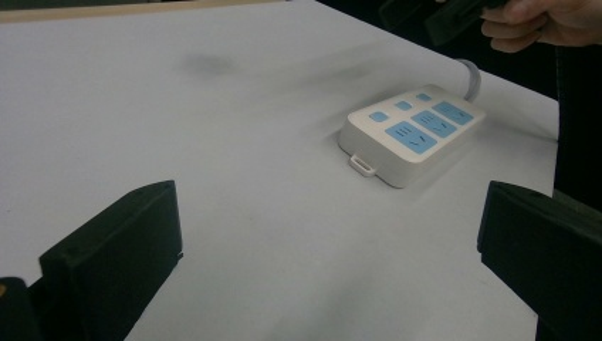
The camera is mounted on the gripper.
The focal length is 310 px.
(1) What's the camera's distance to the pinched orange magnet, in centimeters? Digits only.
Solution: not in this picture
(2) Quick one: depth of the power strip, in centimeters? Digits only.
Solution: 25.3
